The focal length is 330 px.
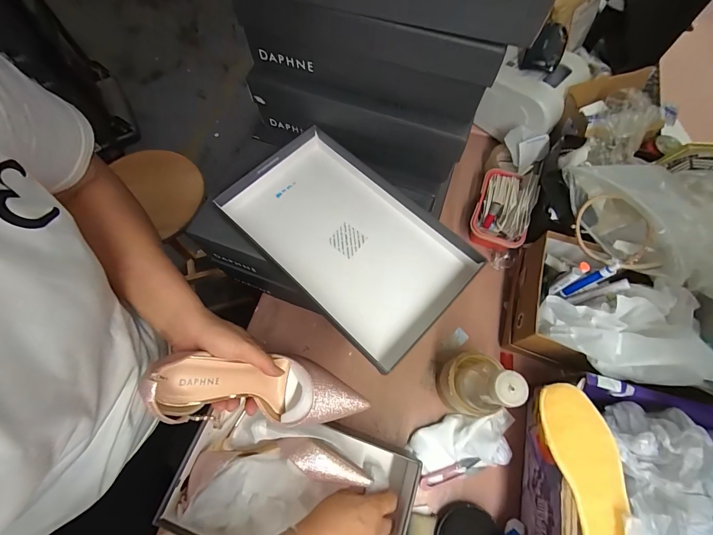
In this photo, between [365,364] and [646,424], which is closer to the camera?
[646,424]

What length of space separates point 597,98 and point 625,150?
0.14m

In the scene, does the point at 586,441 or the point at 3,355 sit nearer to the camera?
the point at 3,355

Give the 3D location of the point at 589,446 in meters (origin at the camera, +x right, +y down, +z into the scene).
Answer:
(0.273, 0.209, 0.384)

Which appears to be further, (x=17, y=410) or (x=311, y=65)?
(x=311, y=65)

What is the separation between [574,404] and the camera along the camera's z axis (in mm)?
399

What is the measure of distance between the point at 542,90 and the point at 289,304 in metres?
0.62

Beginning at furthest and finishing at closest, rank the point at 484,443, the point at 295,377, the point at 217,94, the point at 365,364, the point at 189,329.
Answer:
the point at 217,94 → the point at 365,364 → the point at 484,443 → the point at 295,377 → the point at 189,329

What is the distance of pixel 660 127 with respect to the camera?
0.61 m

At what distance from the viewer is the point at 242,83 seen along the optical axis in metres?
1.62

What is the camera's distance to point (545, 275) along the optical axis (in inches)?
21.91

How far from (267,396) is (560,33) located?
2.611 ft

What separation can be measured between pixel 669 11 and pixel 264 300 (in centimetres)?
107.7

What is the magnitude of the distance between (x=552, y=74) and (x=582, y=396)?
0.60 meters

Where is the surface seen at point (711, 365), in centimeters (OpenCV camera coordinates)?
(41.5, 11.5, 38.4)

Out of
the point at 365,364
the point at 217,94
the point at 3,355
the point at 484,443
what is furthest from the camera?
the point at 217,94

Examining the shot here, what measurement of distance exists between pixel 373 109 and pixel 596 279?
40.1cm

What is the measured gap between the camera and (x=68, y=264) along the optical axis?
0.796 feet

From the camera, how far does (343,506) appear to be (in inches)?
16.03

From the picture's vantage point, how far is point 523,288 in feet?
1.87

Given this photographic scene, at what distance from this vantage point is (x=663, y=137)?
2.034ft

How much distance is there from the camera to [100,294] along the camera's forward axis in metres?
0.28

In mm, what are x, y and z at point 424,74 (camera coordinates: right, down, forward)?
(77, -219, 372)
